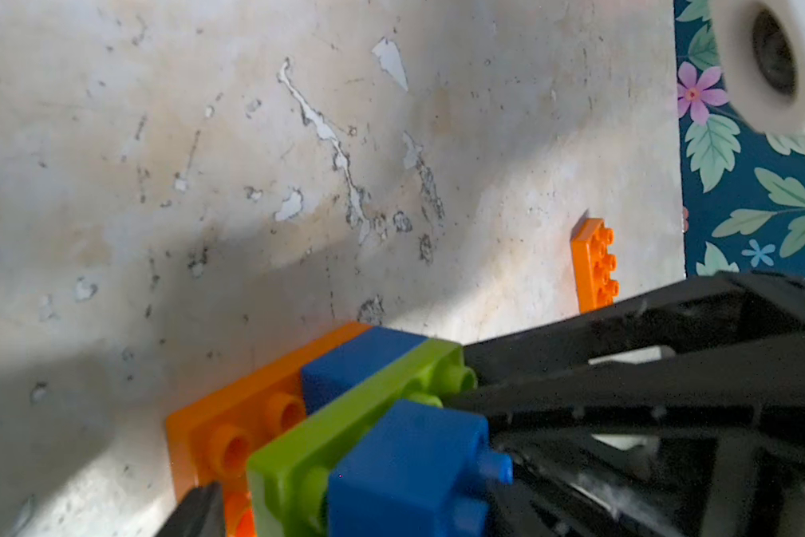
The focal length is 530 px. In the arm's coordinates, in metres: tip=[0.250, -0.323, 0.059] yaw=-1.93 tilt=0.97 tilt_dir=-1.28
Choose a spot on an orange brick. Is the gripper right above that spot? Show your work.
Orange brick: pixel (235, 430)
Where the gripper would land: (357, 510)
Offset right in the image ≈ -0.002 m
Offset up in the image ≈ 0.007 m
Image right, in the arm's axes = (cos(yaw), sin(yaw)) = (cos(-1.93), sin(-1.93)) = (-0.352, -0.936)
Image up, in the arm's axes = (-sin(yaw), cos(yaw)) = (0.936, -0.352)
Move = offset right · image right + offset up · image up = -0.002 · (-0.352, -0.936) + 0.007 · (0.936, -0.352) = (0.007, -0.001) m
Goal = tip + move = (0.250, -0.323) + (0.007, -0.001) = (0.257, -0.324) m
Distance to move = √(0.007² + (-0.001)²) = 0.007 m
Lined up (within 0.02 m)? 0.007 < 0.02, so yes
